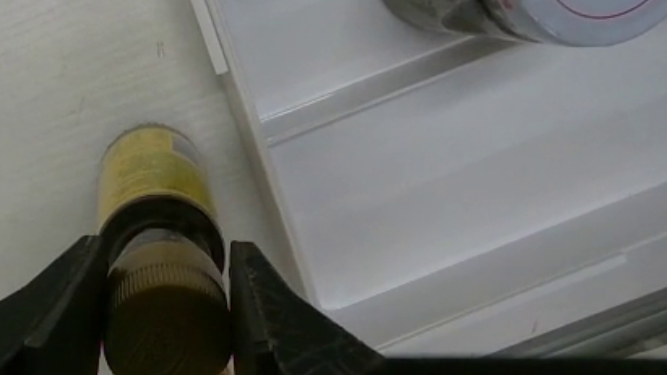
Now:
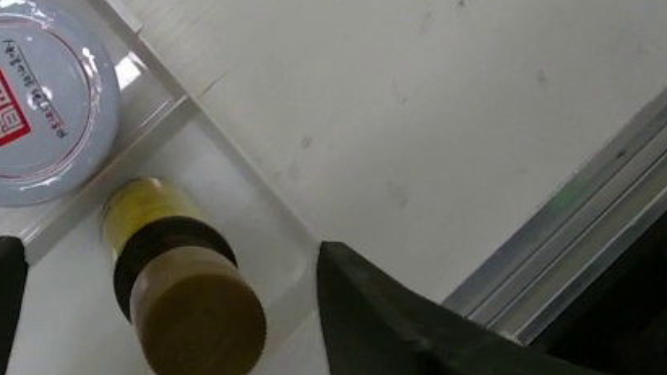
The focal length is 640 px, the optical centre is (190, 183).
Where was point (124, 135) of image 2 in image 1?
out of view
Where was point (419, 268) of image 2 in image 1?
out of view
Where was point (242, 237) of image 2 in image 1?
out of view
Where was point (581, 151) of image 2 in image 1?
out of view
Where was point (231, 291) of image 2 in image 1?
moved
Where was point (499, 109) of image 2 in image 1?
out of view
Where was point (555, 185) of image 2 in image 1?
out of view
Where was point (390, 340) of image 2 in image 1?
on the gripper
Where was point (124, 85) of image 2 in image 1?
out of view
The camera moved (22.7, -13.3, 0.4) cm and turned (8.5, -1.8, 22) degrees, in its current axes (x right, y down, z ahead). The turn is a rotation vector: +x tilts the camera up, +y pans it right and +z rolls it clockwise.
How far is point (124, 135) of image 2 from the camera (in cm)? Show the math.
Match in image 1: out of view, so can't triangulate
Estimated depth ≈ 28.0 cm
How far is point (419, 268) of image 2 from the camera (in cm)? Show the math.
Match in image 1: out of view, so can't triangulate
Estimated depth ≈ 31.1 cm
